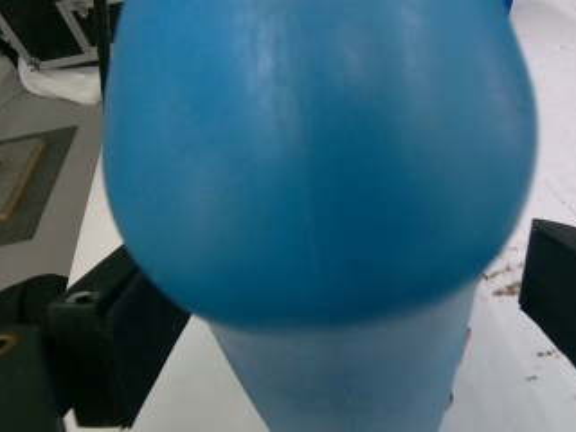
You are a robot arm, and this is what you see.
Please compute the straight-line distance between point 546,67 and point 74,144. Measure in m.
1.665 metres.
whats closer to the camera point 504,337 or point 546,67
Point 504,337.
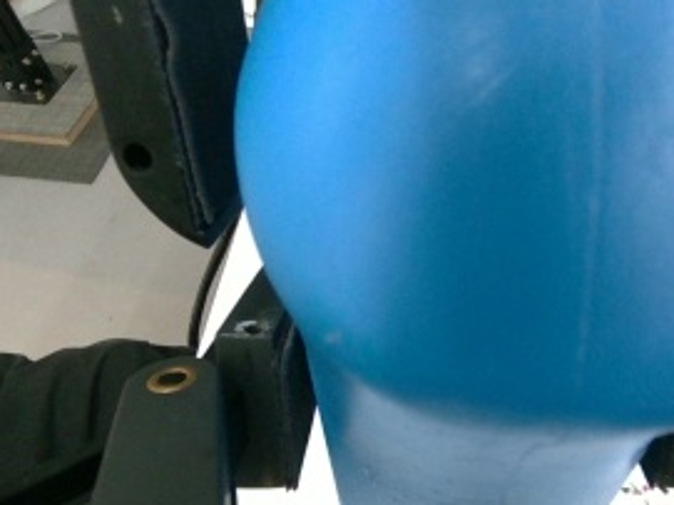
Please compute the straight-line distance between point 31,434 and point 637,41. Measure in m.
0.421 metres.
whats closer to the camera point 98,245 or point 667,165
Point 667,165.
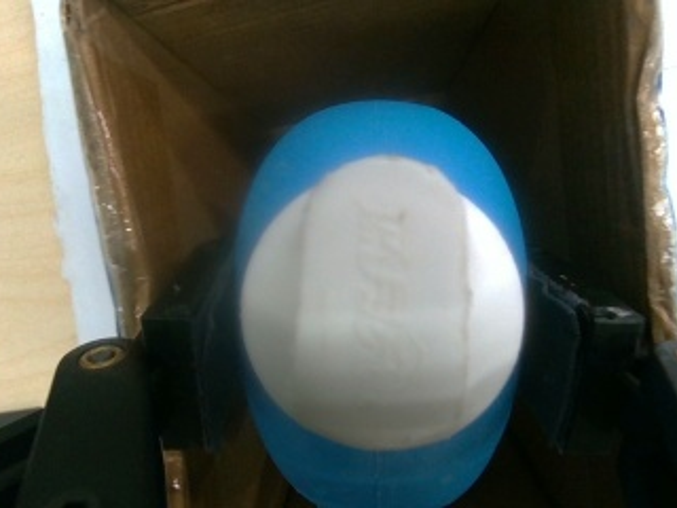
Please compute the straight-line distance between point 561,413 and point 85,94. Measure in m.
0.098 metres.
